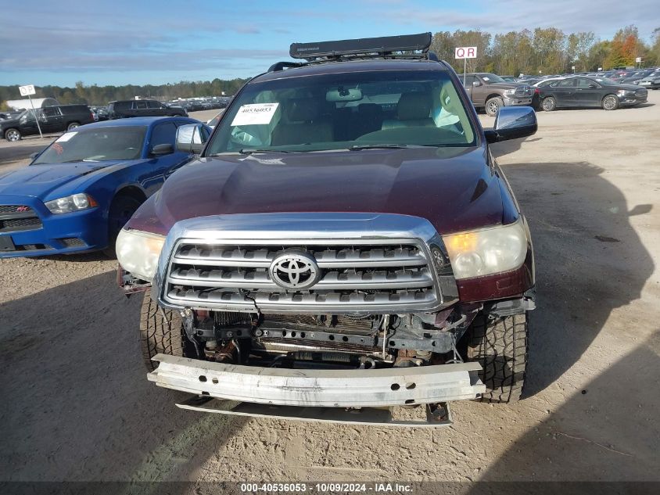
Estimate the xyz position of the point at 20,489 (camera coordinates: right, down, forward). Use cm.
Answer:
(-154, 121, 234)

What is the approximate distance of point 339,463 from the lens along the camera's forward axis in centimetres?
240

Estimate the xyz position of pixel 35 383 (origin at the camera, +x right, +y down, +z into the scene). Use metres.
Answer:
(-2.03, 0.94, 3.22)

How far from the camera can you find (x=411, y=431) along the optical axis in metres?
2.62

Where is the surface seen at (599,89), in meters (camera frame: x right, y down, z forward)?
(11.82, -6.93, 20.51)

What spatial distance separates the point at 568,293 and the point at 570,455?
2.08 m

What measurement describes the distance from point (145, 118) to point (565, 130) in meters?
12.9

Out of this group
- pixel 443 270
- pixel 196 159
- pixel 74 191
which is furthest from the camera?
pixel 74 191

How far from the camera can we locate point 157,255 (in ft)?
7.35

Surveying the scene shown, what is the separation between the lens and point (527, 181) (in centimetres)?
842

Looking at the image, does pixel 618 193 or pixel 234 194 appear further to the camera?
pixel 618 193

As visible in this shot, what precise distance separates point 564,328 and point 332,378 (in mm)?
2354

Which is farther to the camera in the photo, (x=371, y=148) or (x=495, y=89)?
(x=495, y=89)

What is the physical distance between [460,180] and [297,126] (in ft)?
4.68

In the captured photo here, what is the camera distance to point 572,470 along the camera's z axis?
227 centimetres

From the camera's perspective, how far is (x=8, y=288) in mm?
4940

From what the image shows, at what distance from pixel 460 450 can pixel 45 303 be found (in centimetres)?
405

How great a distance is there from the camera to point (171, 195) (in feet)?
7.97

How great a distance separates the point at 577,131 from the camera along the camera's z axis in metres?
14.4

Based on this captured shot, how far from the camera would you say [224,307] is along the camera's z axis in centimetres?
211

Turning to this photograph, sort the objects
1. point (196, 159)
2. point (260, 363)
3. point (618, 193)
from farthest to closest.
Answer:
point (618, 193), point (196, 159), point (260, 363)

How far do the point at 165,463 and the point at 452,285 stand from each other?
1755 millimetres

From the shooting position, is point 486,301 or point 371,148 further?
point 371,148
